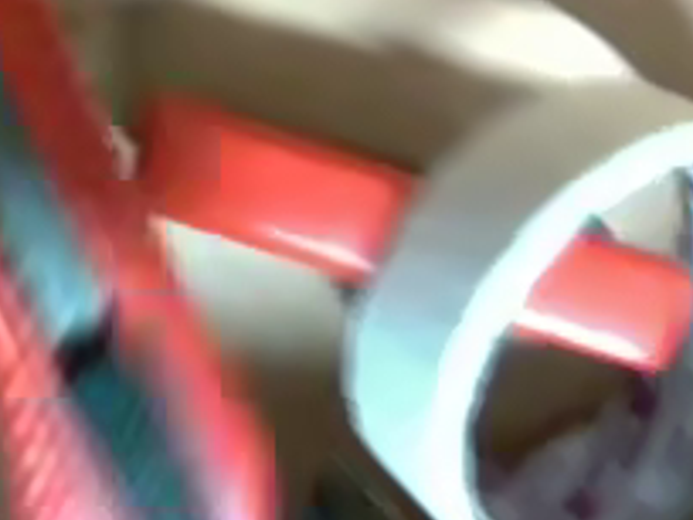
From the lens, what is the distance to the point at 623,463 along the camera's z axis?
24.5 cm

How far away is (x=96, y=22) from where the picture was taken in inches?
8.59

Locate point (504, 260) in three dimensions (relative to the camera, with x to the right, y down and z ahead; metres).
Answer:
(0.024, 0.000, 0.182)

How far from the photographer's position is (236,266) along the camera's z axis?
0.773 feet

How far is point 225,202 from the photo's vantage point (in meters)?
0.20

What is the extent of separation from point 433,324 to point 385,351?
0.01 meters

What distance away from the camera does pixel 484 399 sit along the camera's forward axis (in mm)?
252

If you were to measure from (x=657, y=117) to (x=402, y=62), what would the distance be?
6.1 cm

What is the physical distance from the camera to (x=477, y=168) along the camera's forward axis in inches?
7.72

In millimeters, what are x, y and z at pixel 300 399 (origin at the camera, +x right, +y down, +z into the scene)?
(-11, 30, 245)

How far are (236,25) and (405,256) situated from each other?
67 mm

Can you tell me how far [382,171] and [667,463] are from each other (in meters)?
0.09

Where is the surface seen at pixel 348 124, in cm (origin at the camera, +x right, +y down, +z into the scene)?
(0.0, -2.9, 23.8)

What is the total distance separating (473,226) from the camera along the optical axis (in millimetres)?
189

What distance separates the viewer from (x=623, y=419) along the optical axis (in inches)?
9.90

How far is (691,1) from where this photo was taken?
24.9 cm
